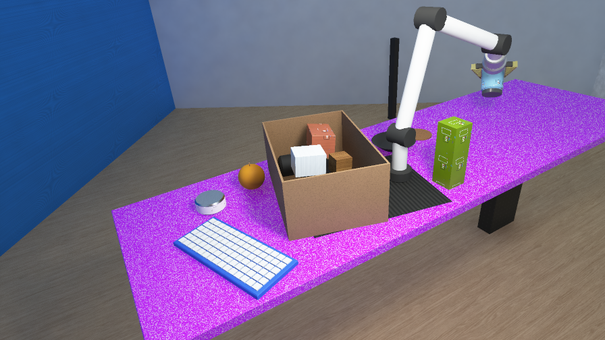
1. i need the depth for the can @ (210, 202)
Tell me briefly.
1.075 m from the camera.
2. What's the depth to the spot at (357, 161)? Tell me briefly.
Roughly 1.157 m from the viewpoint.
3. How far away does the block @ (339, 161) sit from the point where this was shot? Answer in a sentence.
I'd estimate 1.001 m.
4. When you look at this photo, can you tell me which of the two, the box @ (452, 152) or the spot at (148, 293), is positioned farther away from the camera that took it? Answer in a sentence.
The farther one is the box @ (452, 152).
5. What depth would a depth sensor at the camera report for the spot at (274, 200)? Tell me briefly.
Roughly 1.123 m from the viewpoint.
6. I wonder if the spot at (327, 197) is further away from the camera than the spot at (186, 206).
No
